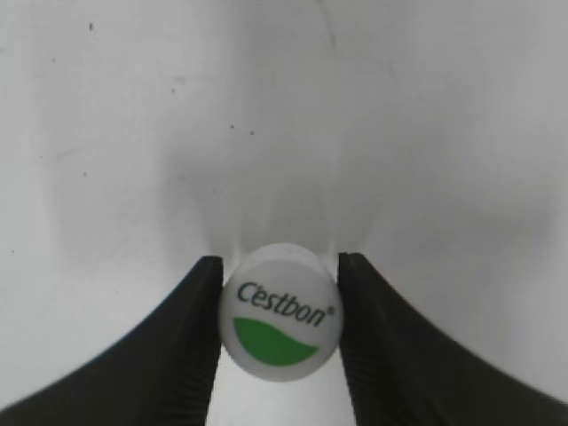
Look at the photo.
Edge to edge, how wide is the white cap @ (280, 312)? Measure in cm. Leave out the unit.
3.1

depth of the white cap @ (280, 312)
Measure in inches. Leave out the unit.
4.2

